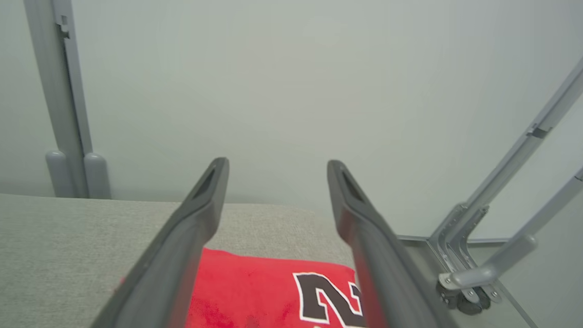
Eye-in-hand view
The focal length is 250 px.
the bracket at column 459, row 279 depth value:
64.3 cm
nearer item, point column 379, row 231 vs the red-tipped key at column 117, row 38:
not in the image
